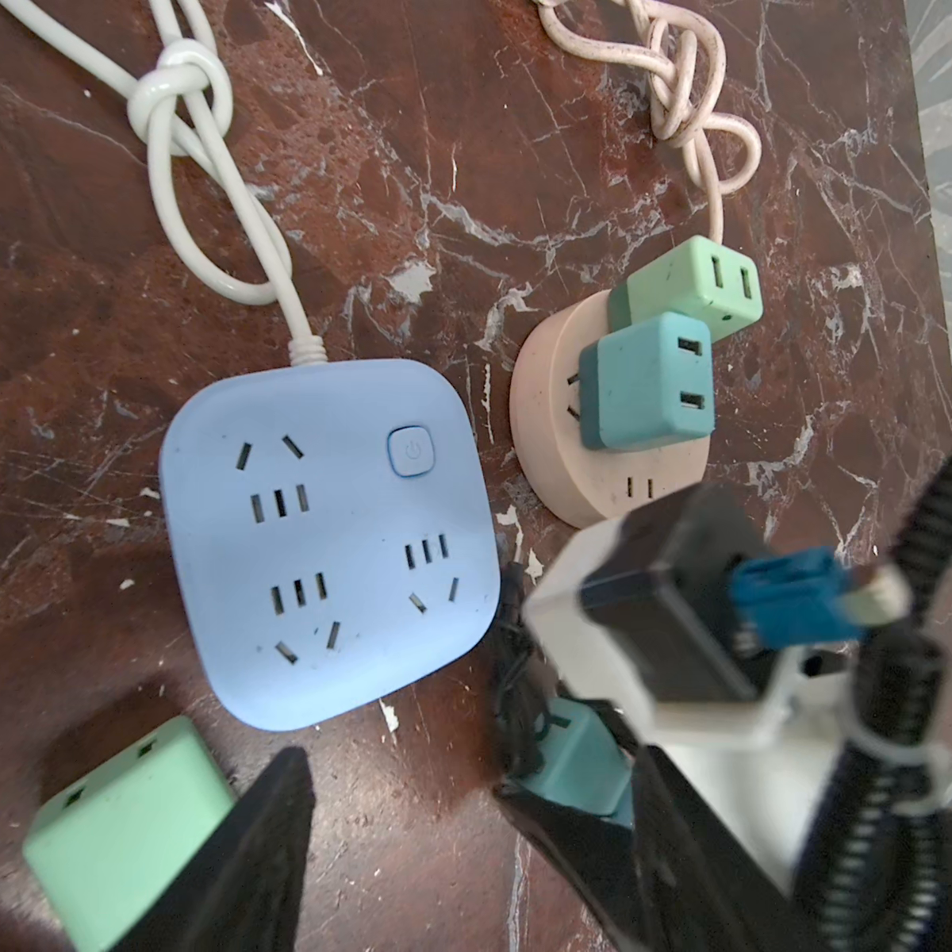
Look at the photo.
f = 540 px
If the light green plug at 126,824 got shoved away from the round pink power strip, would it move to the right from the camera's view? -> no
Assuming identical actual sizes, which would cover more pixels: the round pink power strip or the light green plug at 126,824? -> the light green plug
If the robot pushed the round pink power strip sideways toward the light green plug at 126,824, would it push to the right or left, as seen by the camera? -> left
If a sonar at the camera pinged, whose echo would come back first, the light green plug at 126,824 or the round pink power strip? -> the light green plug
